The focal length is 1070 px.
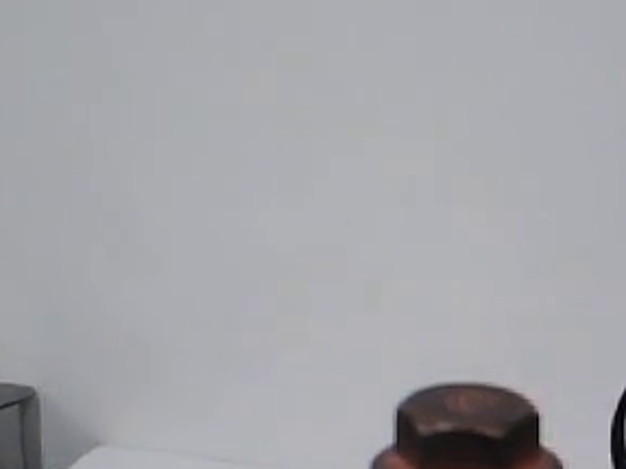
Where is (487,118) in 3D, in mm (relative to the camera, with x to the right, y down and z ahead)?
(123, -82, 754)

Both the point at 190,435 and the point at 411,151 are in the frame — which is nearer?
the point at 411,151

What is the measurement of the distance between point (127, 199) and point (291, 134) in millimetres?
147

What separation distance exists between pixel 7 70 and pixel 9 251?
0.472ft

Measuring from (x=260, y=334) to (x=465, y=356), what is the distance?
0.163 meters

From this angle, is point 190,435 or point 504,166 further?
point 190,435

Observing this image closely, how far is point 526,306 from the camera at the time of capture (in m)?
0.756

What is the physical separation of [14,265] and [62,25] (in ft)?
0.645

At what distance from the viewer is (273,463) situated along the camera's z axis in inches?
33.33

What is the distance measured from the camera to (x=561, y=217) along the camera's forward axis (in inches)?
29.17

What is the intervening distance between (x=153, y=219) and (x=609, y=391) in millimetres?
373

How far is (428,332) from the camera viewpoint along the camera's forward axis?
2.579 feet

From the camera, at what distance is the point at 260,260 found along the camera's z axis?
831mm

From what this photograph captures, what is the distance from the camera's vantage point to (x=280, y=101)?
2.659ft

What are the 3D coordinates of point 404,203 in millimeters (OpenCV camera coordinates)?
(66, -22, 783)

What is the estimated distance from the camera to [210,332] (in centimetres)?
85.4

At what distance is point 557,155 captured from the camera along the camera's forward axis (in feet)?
2.422

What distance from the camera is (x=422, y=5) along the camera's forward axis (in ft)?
2.506

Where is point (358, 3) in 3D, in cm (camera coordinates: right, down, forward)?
(3.3, -16.6, 78.0)

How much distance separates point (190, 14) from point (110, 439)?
34.6 cm

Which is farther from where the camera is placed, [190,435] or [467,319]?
[190,435]
